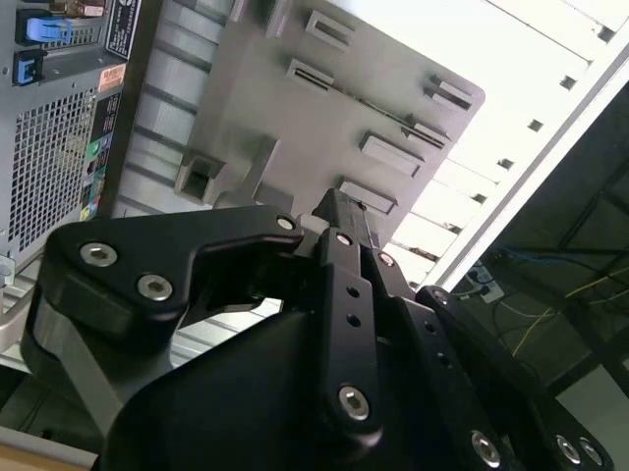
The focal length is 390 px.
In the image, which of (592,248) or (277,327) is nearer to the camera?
(277,327)

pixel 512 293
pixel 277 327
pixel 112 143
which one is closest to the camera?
pixel 277 327

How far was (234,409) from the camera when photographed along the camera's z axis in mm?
63

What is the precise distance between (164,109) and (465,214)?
0.990 ft

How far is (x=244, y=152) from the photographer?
14.03 inches

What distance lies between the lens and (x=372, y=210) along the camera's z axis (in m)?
0.369

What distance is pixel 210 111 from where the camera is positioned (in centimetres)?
34.0

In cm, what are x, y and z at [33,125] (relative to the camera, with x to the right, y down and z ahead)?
(-16.4, -6.3, 22.6)

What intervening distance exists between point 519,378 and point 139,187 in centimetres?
37.4

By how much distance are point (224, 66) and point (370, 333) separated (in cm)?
29.7

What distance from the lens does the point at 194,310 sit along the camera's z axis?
0.099 m

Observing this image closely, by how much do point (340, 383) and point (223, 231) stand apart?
0.165 ft

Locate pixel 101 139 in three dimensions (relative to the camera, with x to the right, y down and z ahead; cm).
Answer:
(-17.7, -7.8, 32.4)

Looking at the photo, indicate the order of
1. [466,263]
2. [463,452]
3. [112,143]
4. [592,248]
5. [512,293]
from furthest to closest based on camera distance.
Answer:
[512,293] > [592,248] > [466,263] > [112,143] > [463,452]

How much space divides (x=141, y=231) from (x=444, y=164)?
0.325 m

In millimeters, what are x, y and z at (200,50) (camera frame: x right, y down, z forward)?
(-93, -150, 319)

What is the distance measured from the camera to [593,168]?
1.156 m

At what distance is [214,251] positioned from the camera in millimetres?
94

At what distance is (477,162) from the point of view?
1.182 ft

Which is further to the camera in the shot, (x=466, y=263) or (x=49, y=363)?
(x=466, y=263)

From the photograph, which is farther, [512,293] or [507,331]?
[507,331]

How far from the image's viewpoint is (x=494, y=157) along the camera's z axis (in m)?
0.358

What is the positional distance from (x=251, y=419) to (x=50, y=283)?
0.146 ft
